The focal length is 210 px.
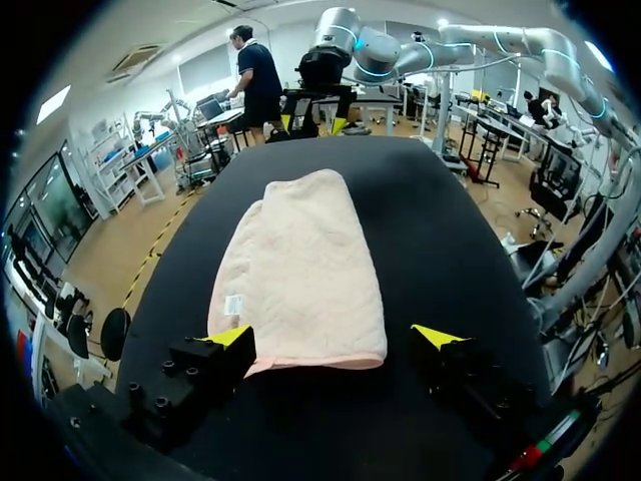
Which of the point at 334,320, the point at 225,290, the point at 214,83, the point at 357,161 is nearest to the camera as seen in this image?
the point at 334,320

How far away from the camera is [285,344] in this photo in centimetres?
19.3

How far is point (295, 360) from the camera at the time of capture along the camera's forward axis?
0.18m

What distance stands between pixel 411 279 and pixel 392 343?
0.313 feet

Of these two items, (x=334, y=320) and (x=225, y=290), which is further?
(x=225, y=290)

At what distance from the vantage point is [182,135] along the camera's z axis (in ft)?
5.97

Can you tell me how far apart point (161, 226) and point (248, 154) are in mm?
1708

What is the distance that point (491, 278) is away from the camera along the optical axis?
257 mm

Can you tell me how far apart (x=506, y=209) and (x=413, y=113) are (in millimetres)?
2691

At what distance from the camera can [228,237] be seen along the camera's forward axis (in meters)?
0.36

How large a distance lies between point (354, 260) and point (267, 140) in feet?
6.07

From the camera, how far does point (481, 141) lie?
2.58m

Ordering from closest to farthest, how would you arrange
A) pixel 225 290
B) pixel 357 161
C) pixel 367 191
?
pixel 225 290
pixel 367 191
pixel 357 161

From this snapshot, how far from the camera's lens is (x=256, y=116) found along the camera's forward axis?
160.9 centimetres

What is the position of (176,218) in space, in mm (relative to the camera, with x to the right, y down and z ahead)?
(-1494, -289, 1685)

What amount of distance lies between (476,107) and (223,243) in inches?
185.48

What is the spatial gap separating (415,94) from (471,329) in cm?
364.1

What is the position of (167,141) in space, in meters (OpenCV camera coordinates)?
(-2.137, -1.416, 1.941)

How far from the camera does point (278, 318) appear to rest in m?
0.22

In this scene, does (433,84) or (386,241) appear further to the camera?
(433,84)

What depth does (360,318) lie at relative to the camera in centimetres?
20.2

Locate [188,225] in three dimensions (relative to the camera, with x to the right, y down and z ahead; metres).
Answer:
(-0.313, -0.050, 0.399)
